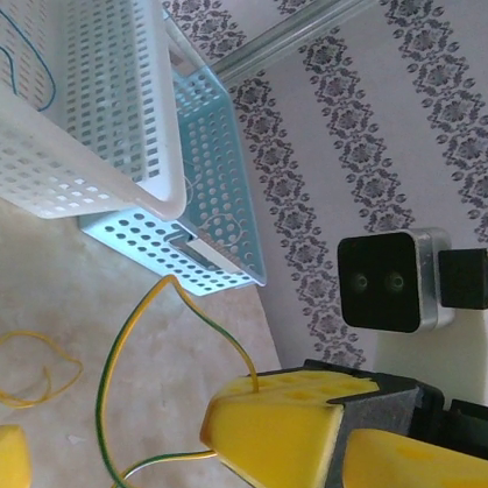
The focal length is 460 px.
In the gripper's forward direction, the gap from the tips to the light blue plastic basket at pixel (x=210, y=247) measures 11.6 inches.
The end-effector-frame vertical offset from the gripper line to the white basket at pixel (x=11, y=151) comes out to 1.1 inches up.
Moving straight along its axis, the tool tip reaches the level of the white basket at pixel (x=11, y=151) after 7.3 inches.
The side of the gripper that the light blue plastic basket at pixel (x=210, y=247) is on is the right.
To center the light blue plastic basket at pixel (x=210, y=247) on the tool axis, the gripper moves 0.8 inches right and 2.8 inches down.
